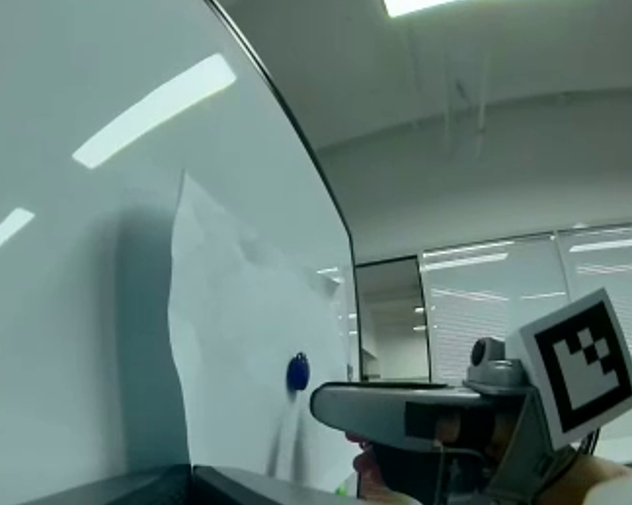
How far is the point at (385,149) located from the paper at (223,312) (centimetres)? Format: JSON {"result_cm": 327.4}
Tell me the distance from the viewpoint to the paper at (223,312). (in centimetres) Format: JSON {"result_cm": 14.0}
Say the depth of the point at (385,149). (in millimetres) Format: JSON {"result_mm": 3147}
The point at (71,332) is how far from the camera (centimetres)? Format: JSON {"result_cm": 5.6}
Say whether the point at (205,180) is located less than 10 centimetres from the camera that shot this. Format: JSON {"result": false}
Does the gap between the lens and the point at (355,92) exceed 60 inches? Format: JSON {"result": true}
